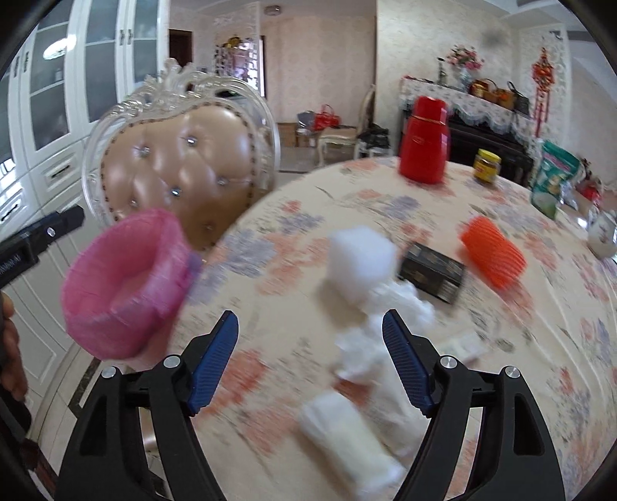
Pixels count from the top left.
<question>Need the closer of the dark box at column 432, row 274 and the yellow-lidded jar at column 488, row 166 to the camera. Answer in JSON.</question>
<answer>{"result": "dark box"}</answer>
<question>Need the closer of the white foam block at column 363, row 262 and the red thermos at column 424, row 143 to the camera. Answer in JSON.</question>
<answer>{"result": "white foam block"}</answer>
<question>Need the closer of the white packet at column 347, row 432 and the spot at column 119, row 202 to the camera. Answer in JSON.</question>
<answer>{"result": "white packet at column 347, row 432"}</answer>
<question>Need the closer of the floral table at column 270, row 347 and the spot at column 425, row 223 to the camera. Answer in JSON.</question>
<answer>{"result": "floral table at column 270, row 347"}</answer>
